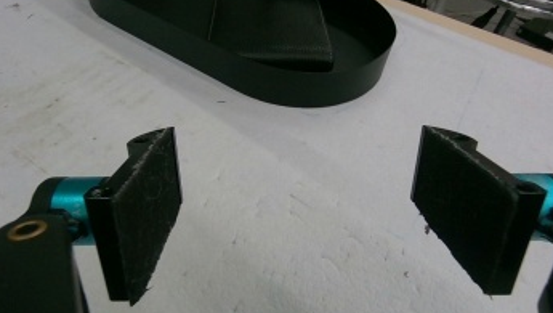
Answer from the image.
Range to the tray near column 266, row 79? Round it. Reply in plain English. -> The z-distance from the camera to the tray near column 266, row 79 is 9 in.
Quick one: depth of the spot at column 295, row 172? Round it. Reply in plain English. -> The z-distance from the camera to the spot at column 295, row 172 is 8 in.
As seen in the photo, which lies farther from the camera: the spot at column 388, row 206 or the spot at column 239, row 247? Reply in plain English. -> Between the spot at column 388, row 206 and the spot at column 239, row 247, the greater distance from the camera belongs to the spot at column 388, row 206.
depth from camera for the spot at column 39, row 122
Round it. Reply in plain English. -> The range from the camera to the spot at column 39, row 122 is 8 in.
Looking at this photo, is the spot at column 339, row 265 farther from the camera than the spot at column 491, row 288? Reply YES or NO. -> YES
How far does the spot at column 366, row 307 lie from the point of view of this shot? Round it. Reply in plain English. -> Measured from the camera, the spot at column 366, row 307 is 6 in away.
